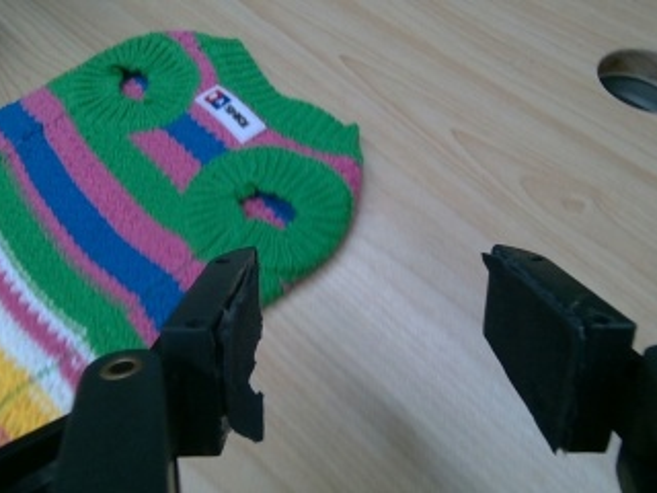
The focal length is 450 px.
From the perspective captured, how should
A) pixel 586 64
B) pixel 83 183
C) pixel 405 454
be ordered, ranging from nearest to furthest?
pixel 405 454
pixel 83 183
pixel 586 64

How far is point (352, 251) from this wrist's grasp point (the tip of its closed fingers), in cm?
6.7

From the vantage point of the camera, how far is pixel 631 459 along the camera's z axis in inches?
2.58

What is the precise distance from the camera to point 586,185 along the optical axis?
193 millimetres

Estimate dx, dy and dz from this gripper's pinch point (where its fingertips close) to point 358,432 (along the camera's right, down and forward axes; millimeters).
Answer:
(-1, 54, 32)

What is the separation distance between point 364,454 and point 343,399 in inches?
0.72

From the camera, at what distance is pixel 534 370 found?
0.081 m

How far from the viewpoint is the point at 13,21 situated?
0.858 feet

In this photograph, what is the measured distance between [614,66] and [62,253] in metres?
0.282

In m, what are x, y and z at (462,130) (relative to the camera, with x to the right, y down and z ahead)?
(0.064, -0.055, 0.211)

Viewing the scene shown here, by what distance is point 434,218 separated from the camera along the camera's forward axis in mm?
186

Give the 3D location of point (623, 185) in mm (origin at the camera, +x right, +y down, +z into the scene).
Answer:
(129, -27, 192)

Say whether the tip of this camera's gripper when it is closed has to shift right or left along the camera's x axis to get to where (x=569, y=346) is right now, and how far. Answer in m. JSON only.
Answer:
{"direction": "right", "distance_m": 0.027}

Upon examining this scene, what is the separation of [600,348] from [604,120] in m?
0.189

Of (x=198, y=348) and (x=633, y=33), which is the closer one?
(x=198, y=348)

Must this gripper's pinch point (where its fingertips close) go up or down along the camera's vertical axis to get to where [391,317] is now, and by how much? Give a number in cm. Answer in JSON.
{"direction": "down", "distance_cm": 2.0}

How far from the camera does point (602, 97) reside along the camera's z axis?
8.65 inches

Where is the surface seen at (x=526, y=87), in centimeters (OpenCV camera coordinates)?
(10.2, -8.1, 22.5)

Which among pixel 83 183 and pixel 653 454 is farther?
pixel 83 183

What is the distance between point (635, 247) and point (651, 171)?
44mm

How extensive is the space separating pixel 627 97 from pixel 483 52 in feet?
0.249

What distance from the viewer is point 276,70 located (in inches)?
9.26

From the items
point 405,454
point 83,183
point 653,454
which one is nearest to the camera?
point 653,454

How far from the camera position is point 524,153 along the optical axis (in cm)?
20.3

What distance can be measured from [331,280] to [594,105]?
16.1cm

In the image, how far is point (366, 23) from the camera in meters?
0.255

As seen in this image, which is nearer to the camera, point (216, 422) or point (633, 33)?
point (216, 422)
